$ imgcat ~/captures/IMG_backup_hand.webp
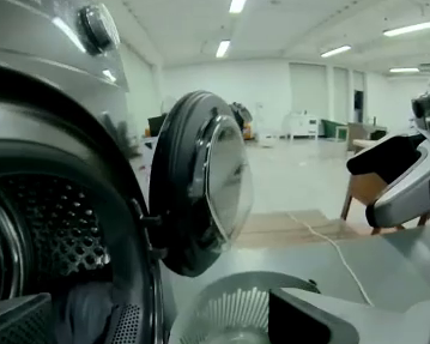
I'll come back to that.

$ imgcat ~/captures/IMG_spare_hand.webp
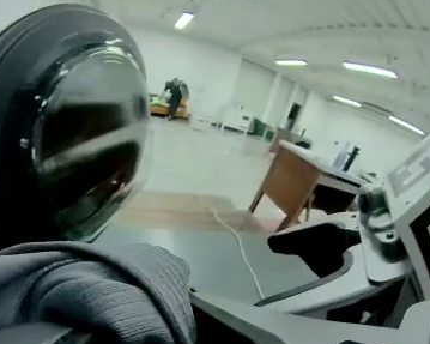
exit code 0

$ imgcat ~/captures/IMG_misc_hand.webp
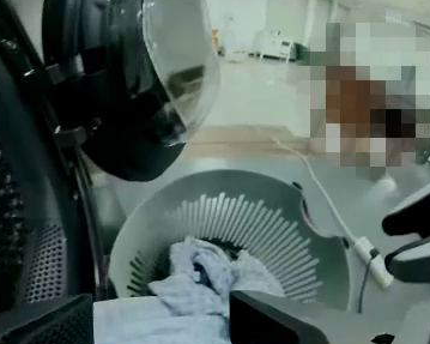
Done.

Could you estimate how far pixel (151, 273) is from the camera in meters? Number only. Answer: 0.315
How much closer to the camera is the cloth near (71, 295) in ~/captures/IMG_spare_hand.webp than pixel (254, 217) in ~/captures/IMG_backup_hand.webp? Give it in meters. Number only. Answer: 1.410
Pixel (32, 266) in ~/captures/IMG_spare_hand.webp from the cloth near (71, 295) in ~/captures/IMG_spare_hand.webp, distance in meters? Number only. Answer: 0.038
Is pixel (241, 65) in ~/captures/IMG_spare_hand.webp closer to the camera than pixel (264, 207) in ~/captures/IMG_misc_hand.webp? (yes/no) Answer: no
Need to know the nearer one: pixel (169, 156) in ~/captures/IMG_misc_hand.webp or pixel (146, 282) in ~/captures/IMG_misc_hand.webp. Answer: pixel (146, 282) in ~/captures/IMG_misc_hand.webp
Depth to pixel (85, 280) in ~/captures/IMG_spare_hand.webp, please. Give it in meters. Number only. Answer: 0.059
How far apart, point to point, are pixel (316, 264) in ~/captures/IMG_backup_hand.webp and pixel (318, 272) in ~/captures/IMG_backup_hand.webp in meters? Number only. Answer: 0.056
